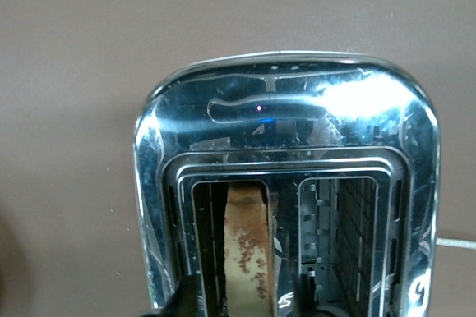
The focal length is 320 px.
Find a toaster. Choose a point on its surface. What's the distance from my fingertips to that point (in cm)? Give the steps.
Where the fingertips would meet: at (244, 290), depth: about 16.4 cm
Toaster: at (333, 131), depth: about 14.4 cm
Forward = object depth - fingertip depth = 14.4 - 16.4 = -2.0 cm
Right of the fingertips: about 4.2 cm
Down from the fingertips: about -7.9 cm
Distance = sqrt(forward^2 + right^2 + down^2) = sqrt((-2.0)^2 + 4.2^2 + (-7.9)^2) = 9.2 cm
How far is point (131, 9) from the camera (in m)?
0.303
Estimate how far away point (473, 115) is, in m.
0.316
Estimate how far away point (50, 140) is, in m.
0.341
